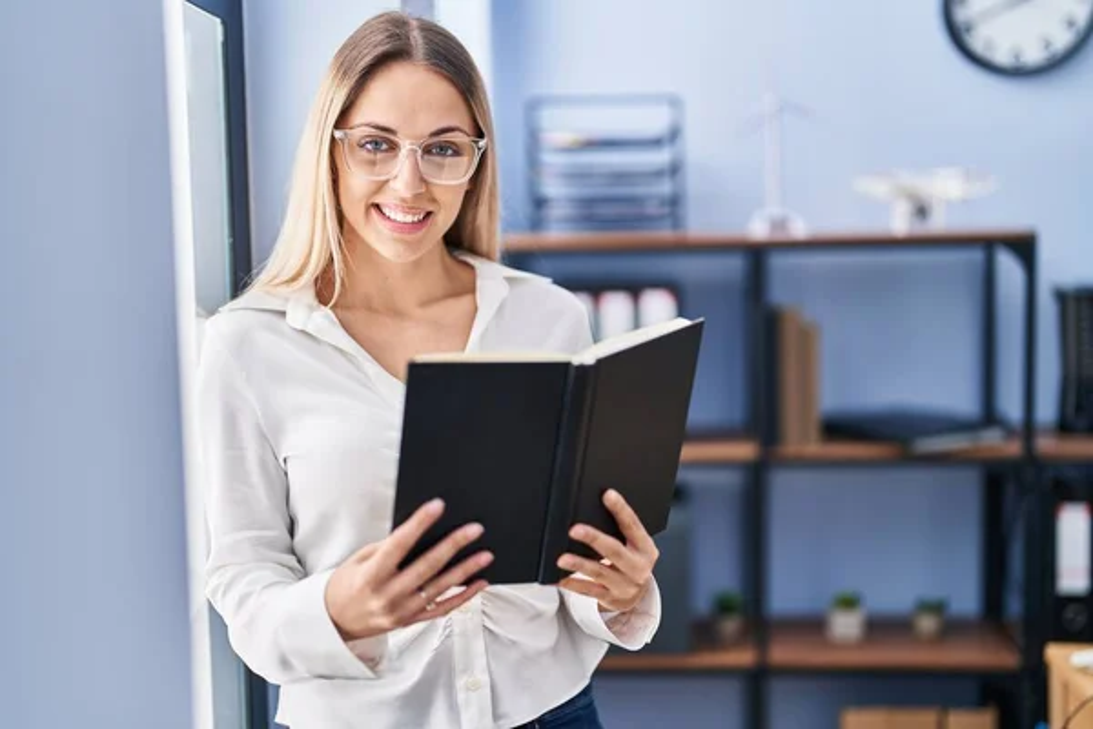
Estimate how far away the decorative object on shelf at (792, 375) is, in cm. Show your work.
Edges: (794, 306), (796, 445)
Real size ~ 29.5 cm
Size in the image = sqrt((796 - 794)**2 + (445 - 306)**2) = 139 px
Focal length ~ 1390 px
Depth = focal length * real size / size in the image = 1390 * 29.5 / 139 = 295.0 cm
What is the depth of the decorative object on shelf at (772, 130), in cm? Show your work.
Edges: (776, 94), (772, 237)
Real size ~ 32.3 cm
Size in the image = sqrt((776 - 772)**2 + (237 - 94)**2) = 143 px
Depth = focal length * real size / size in the image = 1390 * 32.3 / 143 = 314.0 cm
